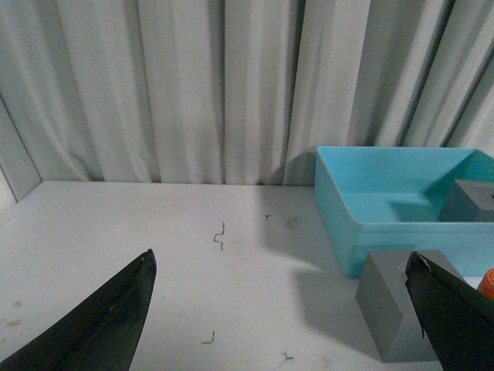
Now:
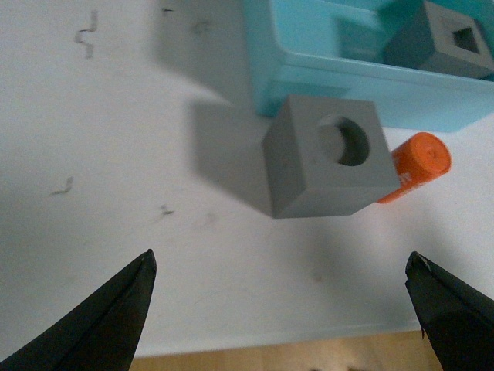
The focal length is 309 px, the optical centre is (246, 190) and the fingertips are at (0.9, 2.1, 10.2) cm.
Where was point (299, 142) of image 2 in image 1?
[387, 283]
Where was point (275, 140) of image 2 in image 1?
[367, 290]
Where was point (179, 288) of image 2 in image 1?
out of view
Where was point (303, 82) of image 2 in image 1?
[378, 244]
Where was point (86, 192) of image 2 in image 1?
[225, 342]
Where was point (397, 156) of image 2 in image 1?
[481, 291]
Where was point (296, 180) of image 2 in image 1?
[392, 314]
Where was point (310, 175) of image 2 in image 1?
[403, 306]
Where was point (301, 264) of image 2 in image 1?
out of view
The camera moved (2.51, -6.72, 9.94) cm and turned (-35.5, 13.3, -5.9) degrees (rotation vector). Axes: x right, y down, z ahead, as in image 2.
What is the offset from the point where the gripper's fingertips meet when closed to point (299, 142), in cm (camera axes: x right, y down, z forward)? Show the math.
Same point in image 1: (387, 283)
Lens distortion: small
Without the rotation = (387, 283) rotated by (35.5, -13.3, 5.9) degrees = (306, 95)
Parallax in y = 95 - 142 = -47 px
Pixels from centre = 95 - 190 = -95 px
Depth = (focal length × move down - pixels from centre × move ahead) / parallax = (309 × (-6.72) - (-95) × 9.94) / (-47) = (-2076.48 - (-944.3)) / (-47) = -1132.18 / (-47) = 24.1 cm
Right of the camera = (x - centre x) × depth / focal length = (299 - 246) × 24.1 / 309 = 4.1 cm
Down from the camera = (y - centre y) × depth / focal length = (142 - 190) × 24.1 / 309 = -3.7 cm
Offset = (right, down, depth) - fingertips = (4.1, -3.7, 24.1) - (0.9, 2.1, 10.2) = (3.2, -5.8, 13.9) cm
Is that point where the fingertips would close? no
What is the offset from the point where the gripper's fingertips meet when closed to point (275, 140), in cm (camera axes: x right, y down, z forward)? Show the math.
Same point in image 1: (367, 290)
Lens distortion: small
Without the rotation = (367, 290) rotated by (35.5, -13.3, 5.9) degrees = (287, 99)
Parallax in y = 99 - 140 = -41 px
Pixels from centre = 99 - 190 = -91 px
Depth = (focal length × move down - pixels from centre × move ahead) / parallax = (309 × (-6.72) - (-91) × 9.94) / (-41) = (-2076.48 - (-904.54)) / (-41) = -1171.94 / (-41) = 28.6 cm
Right of the camera = (x - centre x) × depth / focal length = (275 - 246) × 28.6 / 309 = 2.7 cm
Down from the camera = (y - centre y) × depth / focal length = (140 - 190) × 28.6 / 309 = -4.6 cm
Offset = (right, down, depth) - fingertips = (2.7, -4.6, 28.6) - (0.9, 2.1, 10.2) = (1.8, -6.7, 18.4) cm
Is that point where the fingertips would close? no
